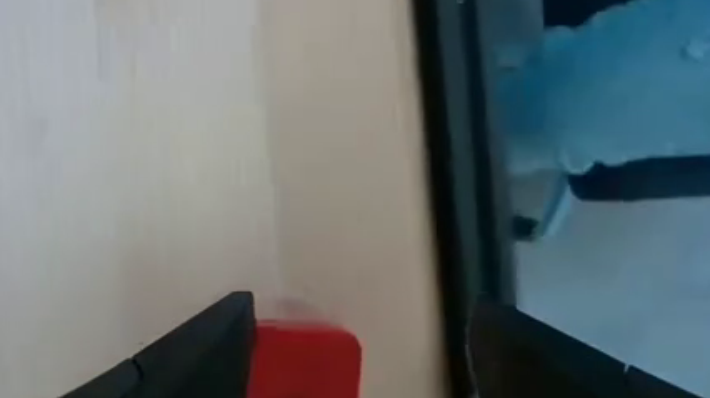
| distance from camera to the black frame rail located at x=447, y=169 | 7 in. |
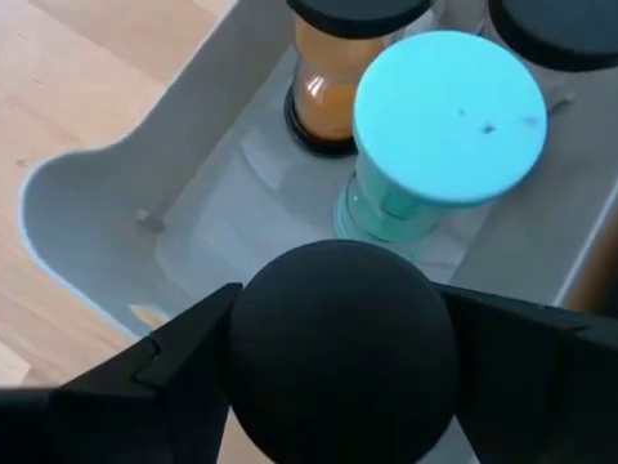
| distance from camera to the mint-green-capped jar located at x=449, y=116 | 4 in. |
